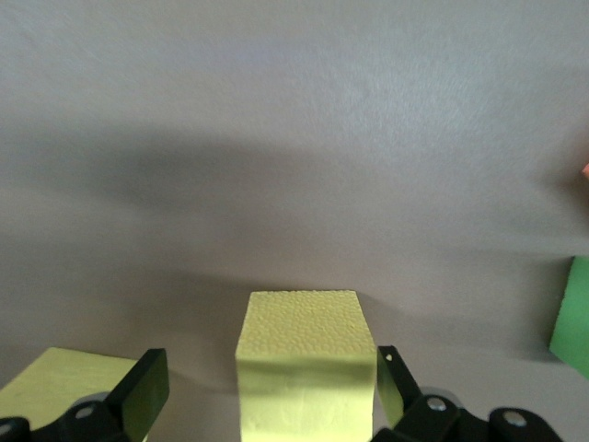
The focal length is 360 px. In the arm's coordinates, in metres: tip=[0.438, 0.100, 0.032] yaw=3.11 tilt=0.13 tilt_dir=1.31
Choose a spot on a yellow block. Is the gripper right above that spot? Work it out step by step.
Yellow block: pixel (62, 377)
Where the gripper would land: (273, 352)
Gap right in the image ≈ -0.119 m
Gap up in the image ≈ -0.030 m
Image right, in the arm's axes = (cos(yaw), sin(yaw)) = (cos(3.11), sin(3.11)) = (-1.000, 0.032)
Image up, in the arm's axes = (-sin(yaw), cos(yaw)) = (-0.032, -1.000)
Move = gap right * image right + gap up * image up = -0.119 * (-1.000, 0.032) + (-0.030) * (-0.032, -1.000) = (0.120, 0.026) m
Target = tip + move = (0.438, 0.100) + (0.120, 0.026) = (0.558, 0.126) m
Length of the move = sqrt(0.120^2 + 0.026^2) = 0.123 m
Lined up (within 0.02 m)? 0.123 >= 0.02, so no
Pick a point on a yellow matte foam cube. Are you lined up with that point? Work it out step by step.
Yellow matte foam cube: pixel (306, 354)
Where the gripper would land: (273, 352)
Gap right in the image ≈ 0.015 m
Gap up in the image ≈ 0.009 m
Image right, in the arm's axes = (cos(yaw), sin(yaw)) = (cos(3.11), sin(3.11)) = (-1.000, 0.032)
Image up, in the arm's axes = (-sin(yaw), cos(yaw)) = (-0.032, -1.000)
Move = gap right * image right + gap up * image up = 0.015 * (-1.000, 0.032) + 0.009 * (-0.032, -1.000) = (-0.015, -0.009) m
Target = tip + move = (0.438, 0.100) + (-0.015, -0.009) = (0.423, 0.091) m
Length of the move = sqrt((-0.015)^2 + (-0.009)^2) = 0.017 m
Lined up (within 0.02 m)? 0.017 < 0.02, so yes
